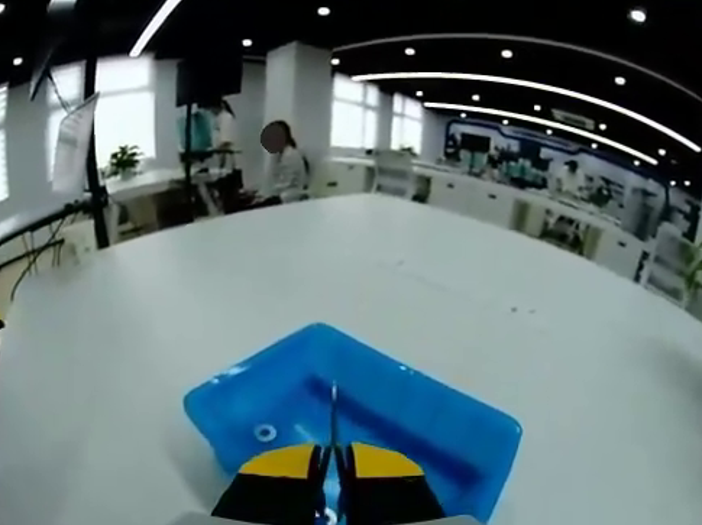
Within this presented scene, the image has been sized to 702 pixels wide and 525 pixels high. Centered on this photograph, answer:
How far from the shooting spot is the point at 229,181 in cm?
226.2

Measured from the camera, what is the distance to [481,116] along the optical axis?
16.913 feet

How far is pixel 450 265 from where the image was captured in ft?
1.685

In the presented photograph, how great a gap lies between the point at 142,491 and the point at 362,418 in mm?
165

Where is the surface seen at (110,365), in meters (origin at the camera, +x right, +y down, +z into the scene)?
(-0.229, 0.092, 0.214)

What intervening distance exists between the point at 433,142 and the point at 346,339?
6391 mm

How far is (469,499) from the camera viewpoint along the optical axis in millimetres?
138

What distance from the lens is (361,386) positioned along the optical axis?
20.8 cm

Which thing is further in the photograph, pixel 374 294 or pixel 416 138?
pixel 416 138

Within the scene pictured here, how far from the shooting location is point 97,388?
18.4cm

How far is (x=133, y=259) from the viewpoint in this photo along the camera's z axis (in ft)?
1.471

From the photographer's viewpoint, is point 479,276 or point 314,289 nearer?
point 314,289

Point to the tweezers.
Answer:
[335, 427]

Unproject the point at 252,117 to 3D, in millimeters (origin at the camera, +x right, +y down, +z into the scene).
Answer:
(-1461, -2281, 4204)

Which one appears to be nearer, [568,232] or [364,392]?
[364,392]

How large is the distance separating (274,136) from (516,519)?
232.2 centimetres

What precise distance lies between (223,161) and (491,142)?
4.415 metres

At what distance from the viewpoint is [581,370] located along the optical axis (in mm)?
262
